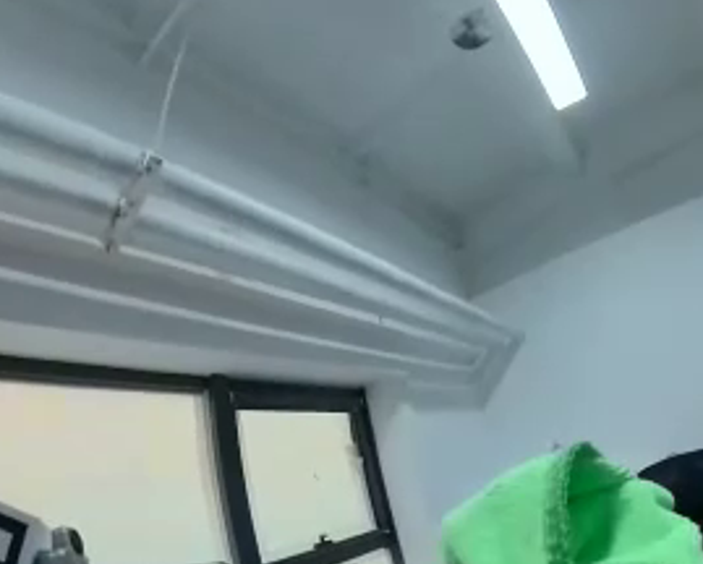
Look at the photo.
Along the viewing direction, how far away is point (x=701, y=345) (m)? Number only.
1.79
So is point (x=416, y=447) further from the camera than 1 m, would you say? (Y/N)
Y
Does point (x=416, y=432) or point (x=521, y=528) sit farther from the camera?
point (x=416, y=432)
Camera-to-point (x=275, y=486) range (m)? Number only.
1.82
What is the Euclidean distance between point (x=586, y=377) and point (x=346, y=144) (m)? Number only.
2.32
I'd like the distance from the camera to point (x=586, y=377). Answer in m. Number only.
2.31
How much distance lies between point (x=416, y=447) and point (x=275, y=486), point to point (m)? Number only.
0.80
